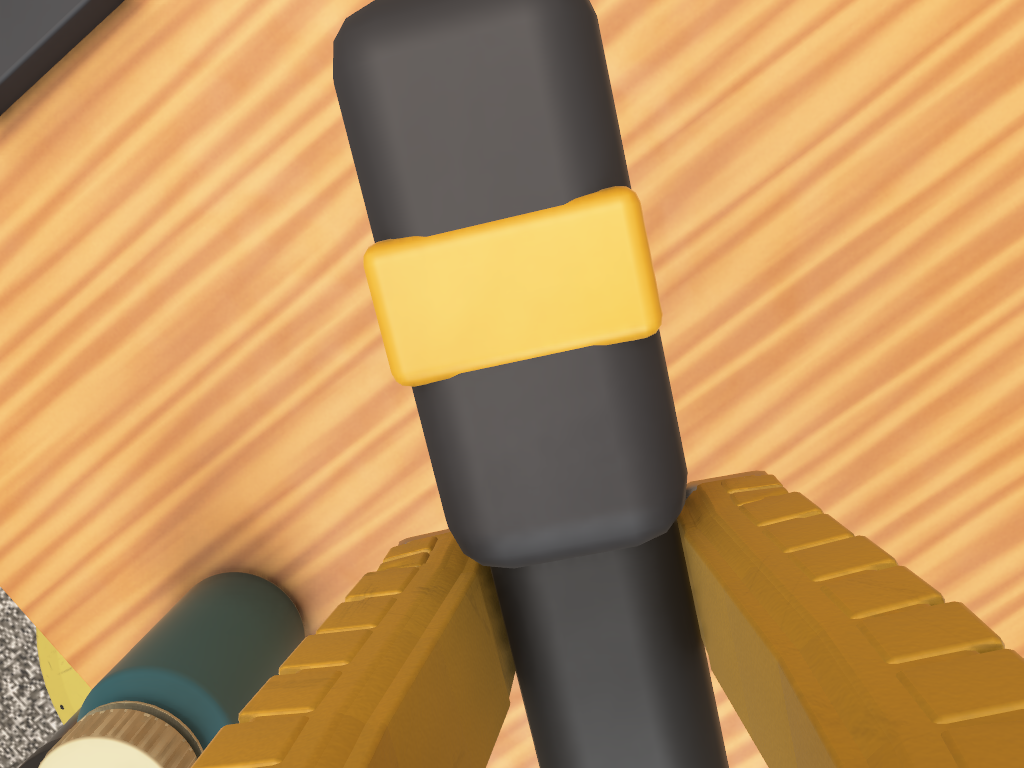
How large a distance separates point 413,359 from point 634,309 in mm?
33

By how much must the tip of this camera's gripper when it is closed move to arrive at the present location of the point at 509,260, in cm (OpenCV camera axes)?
(-1.5, -5.4, -3.9)

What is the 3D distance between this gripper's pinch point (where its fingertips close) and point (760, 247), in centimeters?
25.7

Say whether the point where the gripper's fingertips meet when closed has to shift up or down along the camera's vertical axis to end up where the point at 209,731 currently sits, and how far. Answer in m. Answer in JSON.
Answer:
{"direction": "down", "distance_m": 0.097}

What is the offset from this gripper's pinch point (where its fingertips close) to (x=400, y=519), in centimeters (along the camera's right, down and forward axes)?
(-6.9, 2.8, 26.0)

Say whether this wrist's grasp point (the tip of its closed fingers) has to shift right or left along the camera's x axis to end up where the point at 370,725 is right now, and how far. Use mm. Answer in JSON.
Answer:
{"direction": "left", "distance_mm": 33}

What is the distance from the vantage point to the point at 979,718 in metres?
0.081

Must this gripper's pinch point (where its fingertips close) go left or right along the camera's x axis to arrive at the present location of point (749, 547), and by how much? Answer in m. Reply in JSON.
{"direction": "right", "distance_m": 0.019}

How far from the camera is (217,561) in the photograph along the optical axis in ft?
1.429

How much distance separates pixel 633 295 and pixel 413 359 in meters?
0.033

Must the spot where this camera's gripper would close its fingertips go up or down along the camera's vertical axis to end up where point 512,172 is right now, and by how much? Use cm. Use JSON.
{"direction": "up", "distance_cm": 6.6}

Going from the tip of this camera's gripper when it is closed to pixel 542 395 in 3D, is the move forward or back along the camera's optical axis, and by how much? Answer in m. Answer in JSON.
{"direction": "back", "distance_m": 0.035}

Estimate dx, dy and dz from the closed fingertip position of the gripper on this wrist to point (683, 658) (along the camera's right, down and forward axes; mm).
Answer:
(14, 10, -12)

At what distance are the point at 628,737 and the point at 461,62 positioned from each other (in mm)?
113

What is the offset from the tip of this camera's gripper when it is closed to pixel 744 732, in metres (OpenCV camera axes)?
(0.099, 0.134, 0.270)

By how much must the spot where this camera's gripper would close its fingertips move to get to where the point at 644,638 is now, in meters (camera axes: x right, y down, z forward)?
(0.007, 0.006, -0.015)

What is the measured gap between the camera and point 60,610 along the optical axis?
44.8 cm

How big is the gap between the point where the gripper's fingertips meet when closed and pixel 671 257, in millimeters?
248

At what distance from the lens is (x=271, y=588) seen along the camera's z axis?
42.7 cm

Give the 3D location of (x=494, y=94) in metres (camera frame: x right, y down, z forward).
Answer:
(-0.002, -0.040, 0.121)
